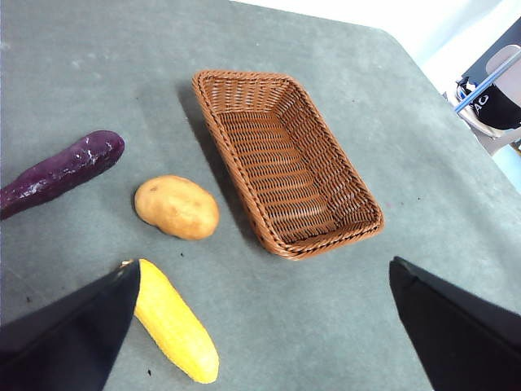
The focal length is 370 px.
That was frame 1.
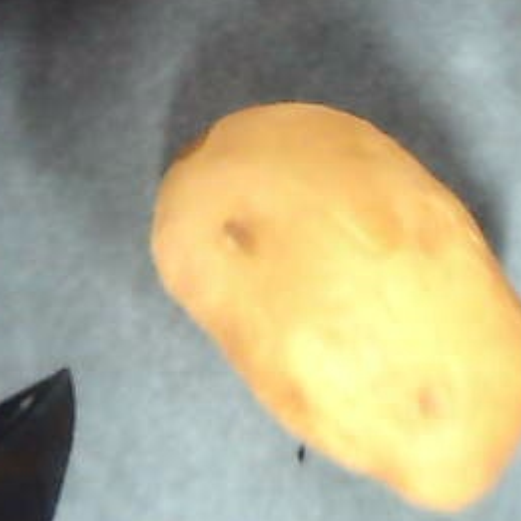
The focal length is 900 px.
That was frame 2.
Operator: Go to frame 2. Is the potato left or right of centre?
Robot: Right
